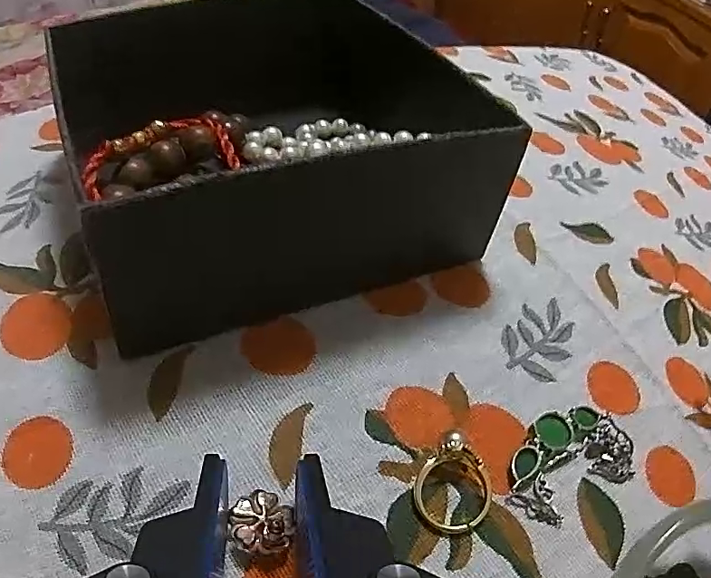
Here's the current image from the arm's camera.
Looking at the spot at pixel (27, 24) and the spot at pixel (293, 108), what sits nearer the lens is the spot at pixel (293, 108).
Measured from the camera, the farther of the spot at pixel (88, 135) and the spot at pixel (600, 149) is the spot at pixel (600, 149).
In this photo, of the spot at pixel (125, 422) and the spot at pixel (648, 286), the one closer to the camera is the spot at pixel (125, 422).
